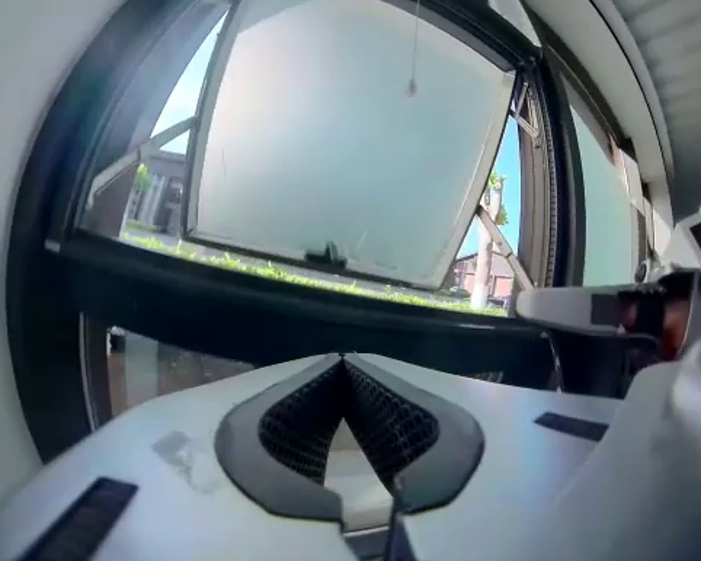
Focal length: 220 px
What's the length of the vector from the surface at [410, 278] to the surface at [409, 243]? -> 11.5 centimeters.
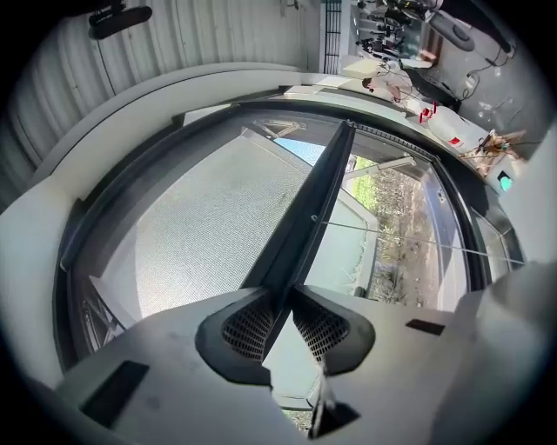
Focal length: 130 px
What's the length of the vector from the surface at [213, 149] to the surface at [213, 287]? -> 48.3 centimeters.
